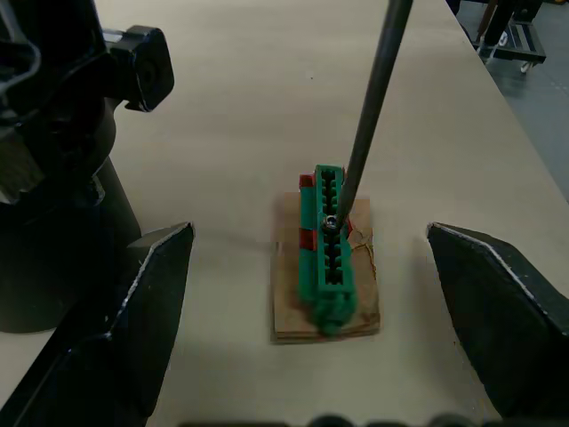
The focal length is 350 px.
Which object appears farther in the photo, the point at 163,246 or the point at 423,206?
the point at 423,206

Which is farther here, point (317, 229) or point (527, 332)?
point (317, 229)

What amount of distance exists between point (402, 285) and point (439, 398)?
0.093 feet

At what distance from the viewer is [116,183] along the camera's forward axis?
3.46 inches

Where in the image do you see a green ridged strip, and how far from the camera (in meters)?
(326, 240), 0.092 meters

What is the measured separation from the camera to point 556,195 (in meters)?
0.12

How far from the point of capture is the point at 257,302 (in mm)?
91

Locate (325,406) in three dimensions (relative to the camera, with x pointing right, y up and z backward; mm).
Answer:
(9, -43, -75)

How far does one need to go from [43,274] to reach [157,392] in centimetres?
3.5

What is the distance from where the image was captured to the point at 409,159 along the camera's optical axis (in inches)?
5.04

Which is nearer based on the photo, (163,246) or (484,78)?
(163,246)

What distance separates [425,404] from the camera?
75 millimetres

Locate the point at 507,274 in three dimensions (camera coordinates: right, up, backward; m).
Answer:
(0.044, -0.012, -0.067)

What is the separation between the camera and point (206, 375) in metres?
0.08

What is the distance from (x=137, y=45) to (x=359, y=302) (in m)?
0.07

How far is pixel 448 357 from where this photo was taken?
84 millimetres

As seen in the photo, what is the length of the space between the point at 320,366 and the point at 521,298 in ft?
0.14

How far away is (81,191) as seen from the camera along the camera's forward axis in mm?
71
